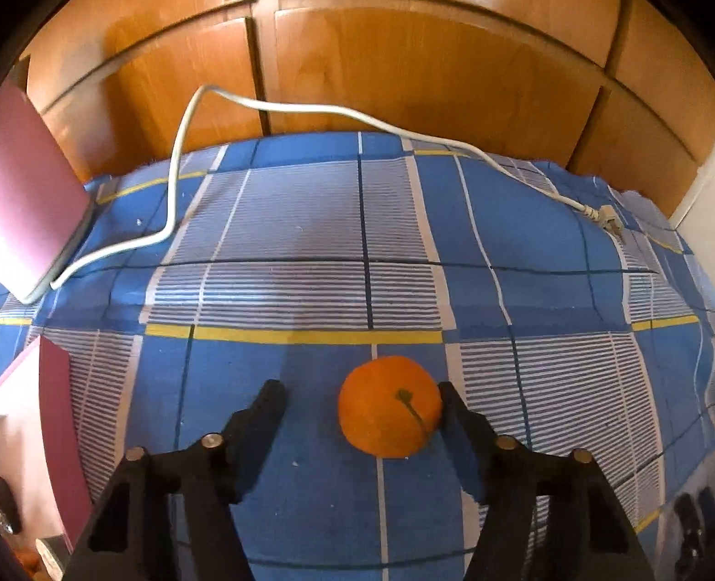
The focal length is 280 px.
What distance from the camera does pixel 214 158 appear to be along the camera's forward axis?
0.220 metres

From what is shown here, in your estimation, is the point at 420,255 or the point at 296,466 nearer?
the point at 296,466

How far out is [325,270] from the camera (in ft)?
0.500

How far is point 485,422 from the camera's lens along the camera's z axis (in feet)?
0.255

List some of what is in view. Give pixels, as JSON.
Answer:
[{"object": "pink box", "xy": [27, 431]}]

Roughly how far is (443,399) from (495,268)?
0.333ft

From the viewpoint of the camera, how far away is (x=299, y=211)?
7.03 inches

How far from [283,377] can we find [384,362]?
49mm

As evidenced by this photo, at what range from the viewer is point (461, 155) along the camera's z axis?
19.9 centimetres

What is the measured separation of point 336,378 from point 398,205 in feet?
0.405

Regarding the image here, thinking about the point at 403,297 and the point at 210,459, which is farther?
the point at 403,297

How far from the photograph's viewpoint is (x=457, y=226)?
0.585 feet

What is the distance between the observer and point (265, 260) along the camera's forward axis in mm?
154

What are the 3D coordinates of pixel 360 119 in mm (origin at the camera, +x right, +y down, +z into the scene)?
(2, -145, 205)

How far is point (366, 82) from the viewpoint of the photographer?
0.216 m

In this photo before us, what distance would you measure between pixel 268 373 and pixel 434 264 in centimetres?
10.8

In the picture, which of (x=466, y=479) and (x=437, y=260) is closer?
(x=466, y=479)

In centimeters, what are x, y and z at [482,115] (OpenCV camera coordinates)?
(13.2, -18.9, 23.6)
